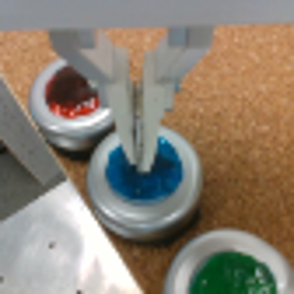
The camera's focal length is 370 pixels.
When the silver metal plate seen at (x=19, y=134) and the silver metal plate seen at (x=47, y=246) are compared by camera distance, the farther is the silver metal plate seen at (x=19, y=134).
